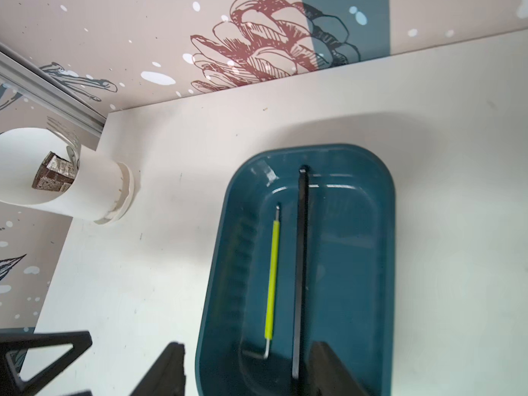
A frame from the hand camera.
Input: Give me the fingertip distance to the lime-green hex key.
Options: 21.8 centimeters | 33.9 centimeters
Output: 21.8 centimeters
